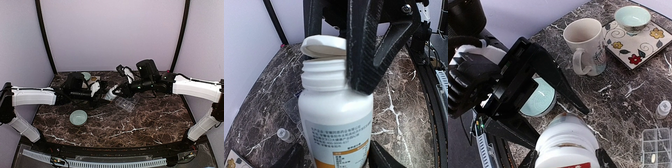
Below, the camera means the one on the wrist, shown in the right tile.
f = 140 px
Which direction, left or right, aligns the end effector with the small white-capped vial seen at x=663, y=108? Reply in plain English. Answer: Horizontally, the small white-capped vial seen at x=663, y=108 is offset from the gripper to the right.
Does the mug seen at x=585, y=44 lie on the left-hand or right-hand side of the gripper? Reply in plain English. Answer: From the hand's current position, the mug seen at x=585, y=44 is to the right.
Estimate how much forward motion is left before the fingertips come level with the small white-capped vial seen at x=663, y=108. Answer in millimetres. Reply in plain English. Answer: The forward offset of the small white-capped vial seen at x=663, y=108 from the gripper's fingertips along the approach axis is 137 millimetres.
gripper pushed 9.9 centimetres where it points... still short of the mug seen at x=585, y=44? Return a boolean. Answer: true
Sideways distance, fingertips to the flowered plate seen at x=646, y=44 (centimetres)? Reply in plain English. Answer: The off-center distance of the flowered plate seen at x=646, y=44 from the gripper centerline is 24.2 centimetres to the right.
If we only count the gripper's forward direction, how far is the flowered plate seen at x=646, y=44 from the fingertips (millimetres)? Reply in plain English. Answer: In the pointing direction, the distance still to close between the jaws and the flowered plate seen at x=646, y=44 is 336 millimetres.
